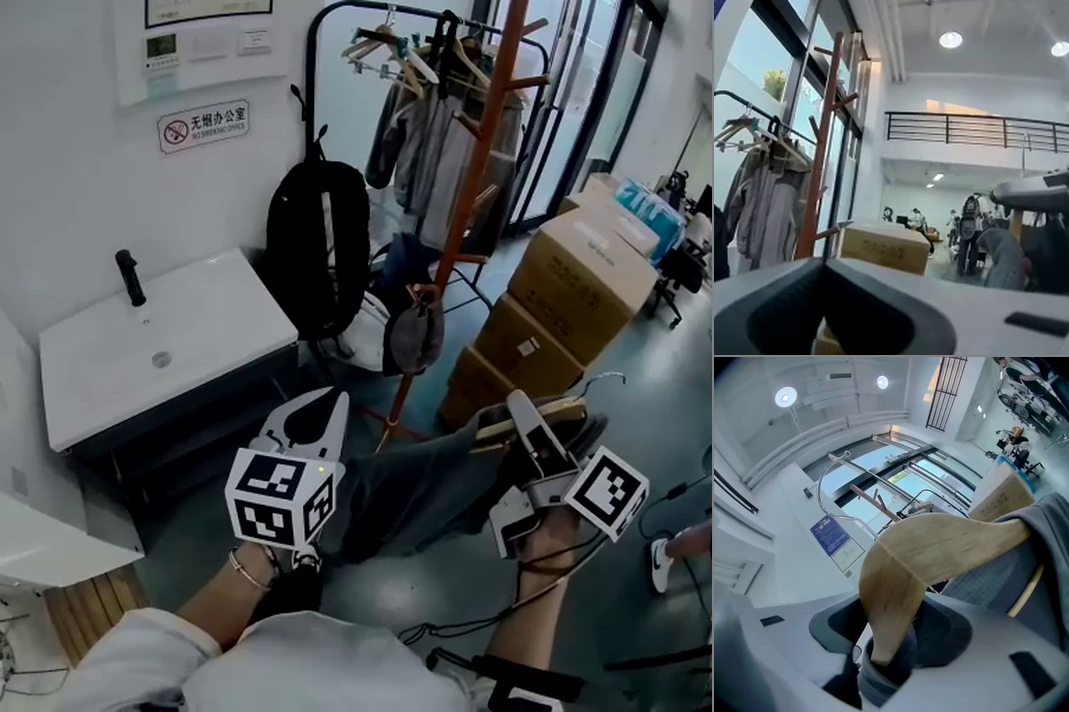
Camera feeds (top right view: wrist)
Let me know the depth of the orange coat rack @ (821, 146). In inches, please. Somewhere near 21.9 inches.
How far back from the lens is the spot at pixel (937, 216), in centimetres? Looks like 559.3 centimetres.
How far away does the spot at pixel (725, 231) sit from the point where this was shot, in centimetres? Roughly 58.1 centimetres.
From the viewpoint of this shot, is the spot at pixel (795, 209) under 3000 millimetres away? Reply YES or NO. YES
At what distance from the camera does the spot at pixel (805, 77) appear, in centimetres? Its depth is about 184.8 centimetres.
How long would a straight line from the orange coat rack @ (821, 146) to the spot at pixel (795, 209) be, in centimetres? About 65.5 centimetres, straight-line.
